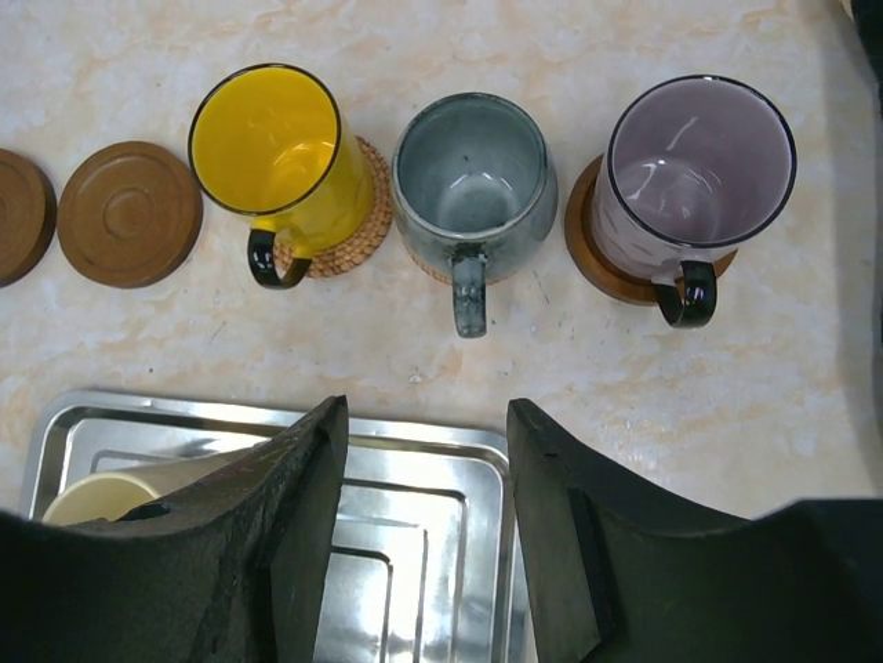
Input: Measure how far the grey cup at x=473, y=171 is from the gripper's fingertips. Roughly is fine. Say it as you would aloud.
Output: Two hundred forty-two millimetres.
Input: What is the Euclidean distance from the gripper fingertips to the woven coaster at x=345, y=256? Roughly is fine. Say it as you would aloud.
Output: Two hundred forty-one millimetres.
Input: What is the forward (approach-axis) distance from the jaw tips to the yellow cup at x=278, y=158? Roughly is fine. Say it as you would aloud.
Output: Two hundred fifty-one millimetres.
Input: How far away along the pointing direction is the brown coaster at x=130, y=207 from the gripper fingertips? Roughly is fine. Say it as you would aloud.
Output: Two hundred forty-four millimetres.
Input: What's the sideways correction so the jaws line up with the yellow cup at x=278, y=158? Roughly is fine. Say it as you would aloud.
Output: One hundred seven millimetres left.
